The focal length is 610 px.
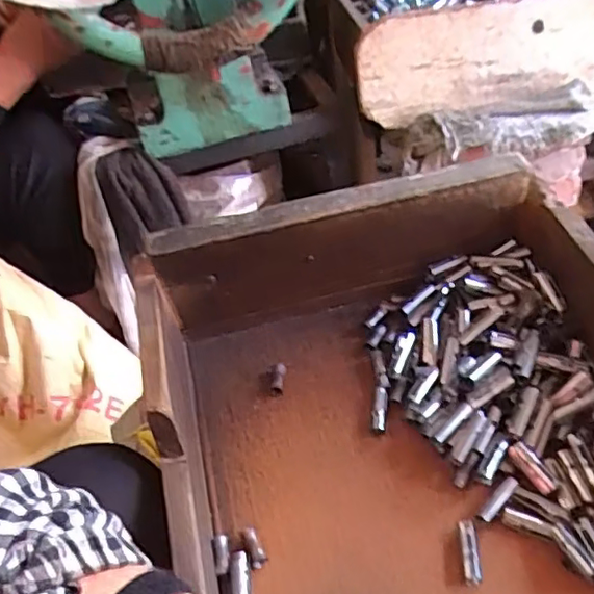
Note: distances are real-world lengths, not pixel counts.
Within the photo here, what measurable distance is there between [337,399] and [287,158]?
65.8 cm

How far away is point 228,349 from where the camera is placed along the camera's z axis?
0.526m

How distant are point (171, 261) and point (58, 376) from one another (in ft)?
1.043

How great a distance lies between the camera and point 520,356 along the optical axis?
0.425 metres

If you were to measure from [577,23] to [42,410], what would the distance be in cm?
83.6

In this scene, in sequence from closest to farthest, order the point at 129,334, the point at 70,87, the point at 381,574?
1. the point at 381,574
2. the point at 129,334
3. the point at 70,87

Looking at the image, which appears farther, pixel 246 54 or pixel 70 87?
pixel 70 87

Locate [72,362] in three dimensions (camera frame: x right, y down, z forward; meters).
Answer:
(-0.252, 0.075, 0.717)

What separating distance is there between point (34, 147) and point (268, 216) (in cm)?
58.5

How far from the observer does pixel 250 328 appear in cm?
53.6

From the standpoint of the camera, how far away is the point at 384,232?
486 mm

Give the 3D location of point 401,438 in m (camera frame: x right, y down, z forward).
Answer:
(0.076, 0.104, 0.440)

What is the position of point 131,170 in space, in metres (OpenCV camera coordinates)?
(-0.222, -0.171, 0.868)

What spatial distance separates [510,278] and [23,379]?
21.00 inches

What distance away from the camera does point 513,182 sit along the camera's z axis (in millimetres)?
476

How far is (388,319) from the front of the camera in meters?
0.509

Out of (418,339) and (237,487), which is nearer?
(237,487)

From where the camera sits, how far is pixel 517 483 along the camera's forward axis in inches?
15.53

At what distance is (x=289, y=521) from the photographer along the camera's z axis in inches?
16.21

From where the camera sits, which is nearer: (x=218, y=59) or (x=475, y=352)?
(x=475, y=352)

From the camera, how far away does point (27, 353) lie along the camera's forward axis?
0.702 meters

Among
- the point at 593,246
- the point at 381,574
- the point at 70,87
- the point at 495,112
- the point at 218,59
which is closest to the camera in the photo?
the point at 381,574

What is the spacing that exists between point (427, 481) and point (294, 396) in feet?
0.402
